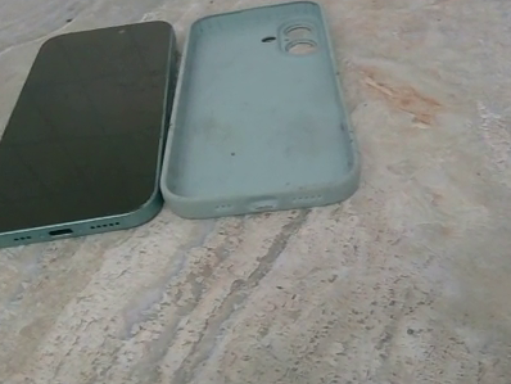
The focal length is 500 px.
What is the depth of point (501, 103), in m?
0.22
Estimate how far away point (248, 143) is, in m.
0.21
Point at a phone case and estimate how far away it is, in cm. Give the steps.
Pixel: (262, 140)
Edges: (172, 123), (341, 98)
Size in the image = sqrt((341 - 172)**2 + (123 - 98)**2) = 171 px
Real size ~ 7.6 cm
Depth = focal length * real size / size in the image = 500 * 7.6 / 171 = 22.2 cm
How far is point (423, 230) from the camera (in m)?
0.17
